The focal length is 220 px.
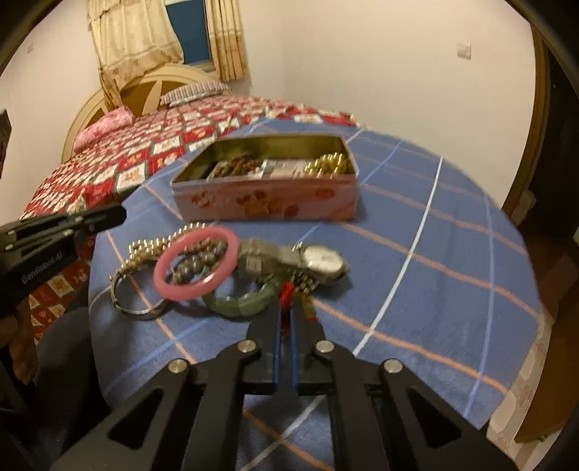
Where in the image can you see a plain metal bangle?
(139, 306)

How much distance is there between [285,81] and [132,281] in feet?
8.710

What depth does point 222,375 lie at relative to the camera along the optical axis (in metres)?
0.061

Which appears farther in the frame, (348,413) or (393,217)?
(393,217)

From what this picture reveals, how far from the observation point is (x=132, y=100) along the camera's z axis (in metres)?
1.418

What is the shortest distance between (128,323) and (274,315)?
126 millimetres

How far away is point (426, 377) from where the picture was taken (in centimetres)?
9.7

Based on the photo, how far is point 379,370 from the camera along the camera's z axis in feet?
0.213

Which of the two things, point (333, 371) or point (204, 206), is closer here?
point (333, 371)

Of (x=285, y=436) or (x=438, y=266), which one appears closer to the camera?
(x=285, y=436)

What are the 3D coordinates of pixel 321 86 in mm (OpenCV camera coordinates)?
(351, -1467, 1609)

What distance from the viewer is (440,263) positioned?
16.6 centimetres

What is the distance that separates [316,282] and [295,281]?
0.056 feet

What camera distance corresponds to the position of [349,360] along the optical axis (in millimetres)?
68

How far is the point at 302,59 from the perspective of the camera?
1582mm

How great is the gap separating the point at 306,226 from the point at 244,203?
0.065 meters

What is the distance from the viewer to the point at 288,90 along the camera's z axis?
2030 millimetres

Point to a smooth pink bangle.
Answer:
(197,268)

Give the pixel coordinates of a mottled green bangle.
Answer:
(242, 301)

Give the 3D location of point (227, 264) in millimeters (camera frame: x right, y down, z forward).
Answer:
(-37, 11, 146)

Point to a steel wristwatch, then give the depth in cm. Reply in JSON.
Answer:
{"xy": [321, 259], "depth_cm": 15.3}
